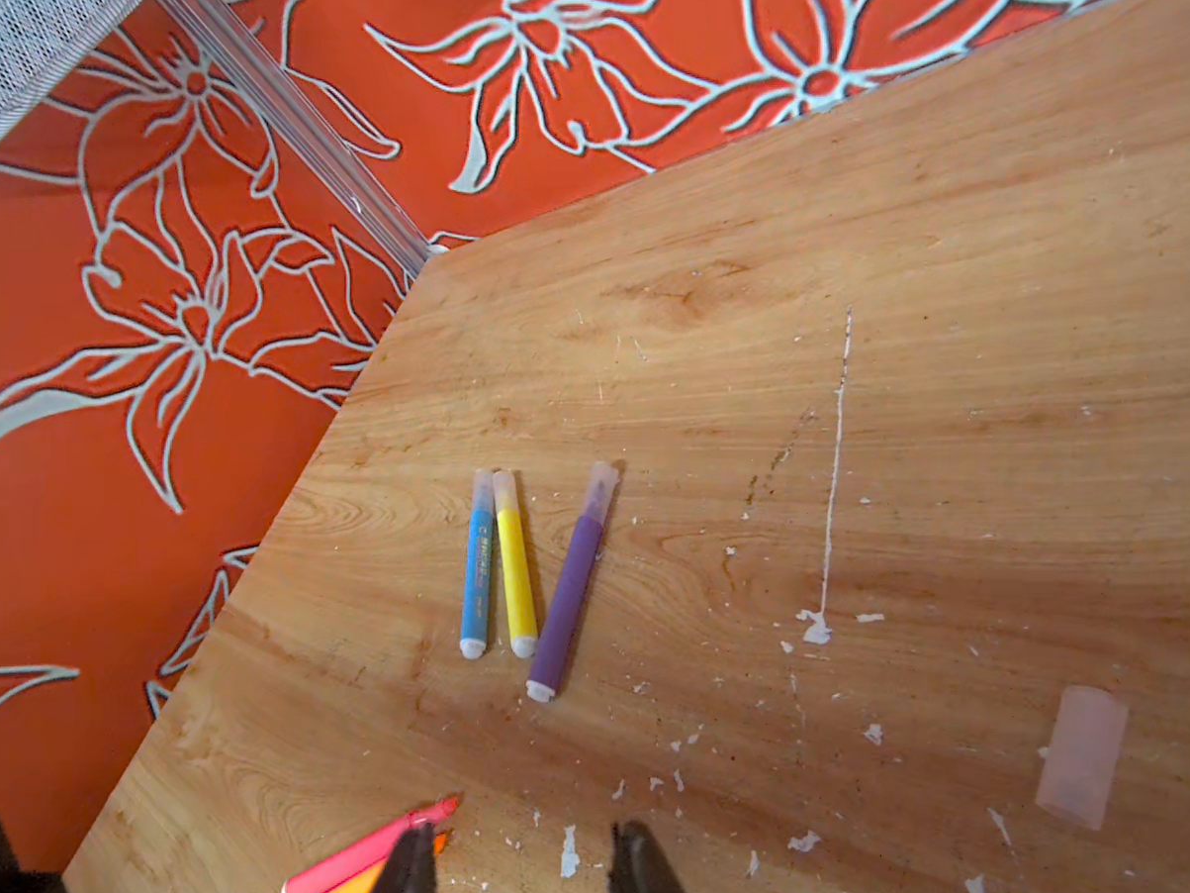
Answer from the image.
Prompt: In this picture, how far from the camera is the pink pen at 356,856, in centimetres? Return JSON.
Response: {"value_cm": 35.4}

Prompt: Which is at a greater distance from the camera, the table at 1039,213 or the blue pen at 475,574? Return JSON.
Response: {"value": "blue pen"}

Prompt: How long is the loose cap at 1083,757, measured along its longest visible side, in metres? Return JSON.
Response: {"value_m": 0.038}

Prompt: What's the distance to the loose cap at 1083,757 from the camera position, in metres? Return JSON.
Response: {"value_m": 0.197}

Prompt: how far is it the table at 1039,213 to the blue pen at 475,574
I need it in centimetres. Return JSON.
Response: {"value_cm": 34.2}

